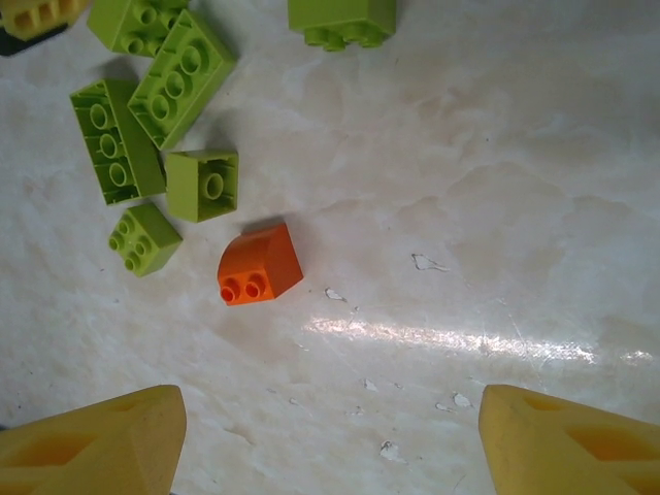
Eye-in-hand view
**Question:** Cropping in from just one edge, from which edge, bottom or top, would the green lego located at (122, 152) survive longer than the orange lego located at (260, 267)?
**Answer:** bottom

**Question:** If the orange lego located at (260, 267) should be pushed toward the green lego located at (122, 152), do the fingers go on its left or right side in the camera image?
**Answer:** right

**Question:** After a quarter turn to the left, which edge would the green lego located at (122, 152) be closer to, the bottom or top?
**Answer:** bottom

